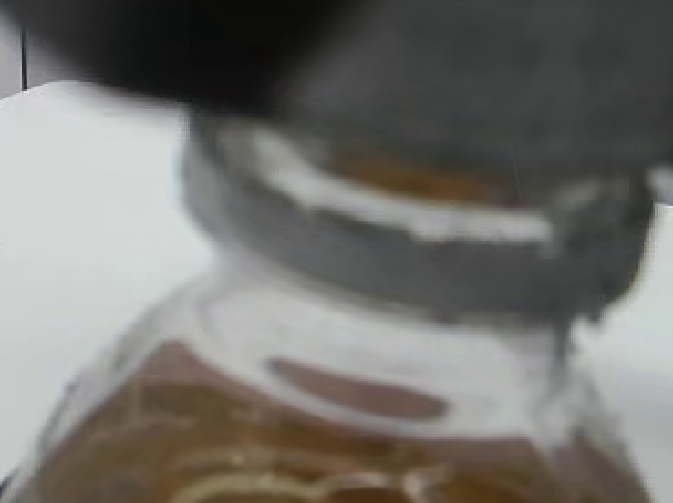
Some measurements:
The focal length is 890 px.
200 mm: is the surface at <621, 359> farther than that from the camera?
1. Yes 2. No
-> 1
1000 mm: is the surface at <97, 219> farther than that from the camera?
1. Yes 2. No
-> 2
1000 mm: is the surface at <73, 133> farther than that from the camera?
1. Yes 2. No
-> 2
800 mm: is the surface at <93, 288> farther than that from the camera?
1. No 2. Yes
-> 1
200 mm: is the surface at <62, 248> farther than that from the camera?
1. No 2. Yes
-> 2
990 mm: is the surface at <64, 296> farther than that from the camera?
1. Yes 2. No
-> 2
